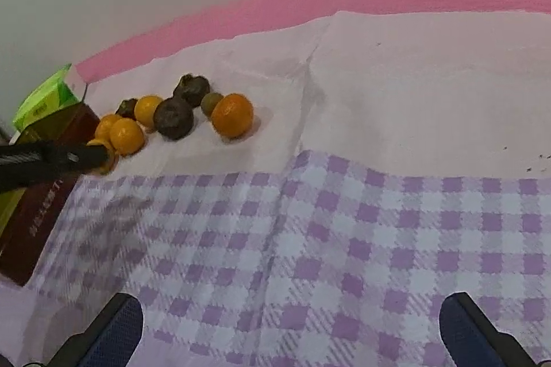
What does the dark round fruit at [173, 118] measure across in centimetres? Answer: 4.1 centimetres
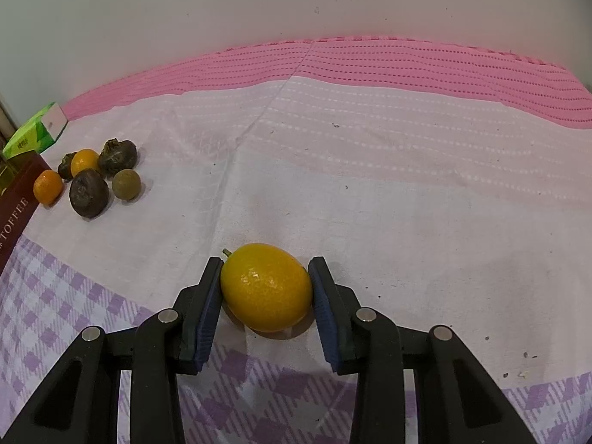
What does the yellow lemon at [264, 285] measure across in centimetres? Answer: 3.4 centimetres
